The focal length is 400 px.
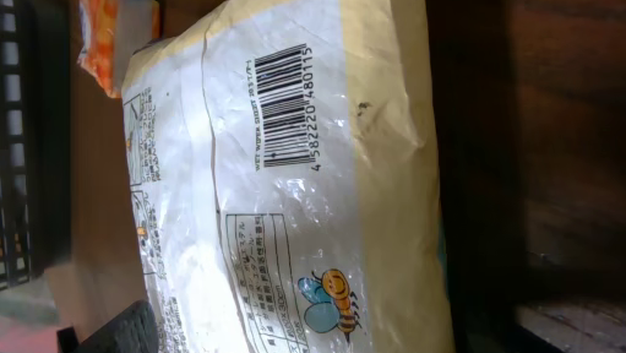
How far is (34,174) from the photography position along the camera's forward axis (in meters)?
0.415

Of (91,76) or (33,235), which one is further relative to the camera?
(33,235)

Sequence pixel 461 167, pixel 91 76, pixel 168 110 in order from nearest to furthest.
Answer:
1. pixel 461 167
2. pixel 168 110
3. pixel 91 76

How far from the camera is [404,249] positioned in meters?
0.074

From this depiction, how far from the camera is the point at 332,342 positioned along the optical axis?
0.082 meters

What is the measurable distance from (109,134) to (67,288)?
34.8 centimetres

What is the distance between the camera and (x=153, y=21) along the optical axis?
20.5 centimetres

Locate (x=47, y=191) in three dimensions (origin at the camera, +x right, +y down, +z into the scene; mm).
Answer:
(-306, 18, 434)

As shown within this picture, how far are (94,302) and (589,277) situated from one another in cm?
44.4

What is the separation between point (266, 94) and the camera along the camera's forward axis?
8.9 cm

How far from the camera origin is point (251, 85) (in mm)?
91

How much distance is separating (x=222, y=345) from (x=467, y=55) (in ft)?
0.313

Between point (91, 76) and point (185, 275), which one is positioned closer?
point (185, 275)

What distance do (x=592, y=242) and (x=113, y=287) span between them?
35.8cm

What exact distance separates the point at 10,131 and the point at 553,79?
0.464 m

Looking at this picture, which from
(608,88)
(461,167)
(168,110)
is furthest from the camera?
(168,110)

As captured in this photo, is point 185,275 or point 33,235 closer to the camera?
point 185,275

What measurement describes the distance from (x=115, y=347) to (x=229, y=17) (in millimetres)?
76

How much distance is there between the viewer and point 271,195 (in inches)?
3.51

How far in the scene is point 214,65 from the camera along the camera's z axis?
0.099 metres

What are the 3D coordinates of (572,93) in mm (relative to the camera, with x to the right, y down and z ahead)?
(48, -15, 76)

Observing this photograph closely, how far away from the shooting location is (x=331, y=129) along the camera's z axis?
0.078 metres

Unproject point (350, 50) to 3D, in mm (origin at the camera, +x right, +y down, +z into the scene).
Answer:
(7, -24, 76)
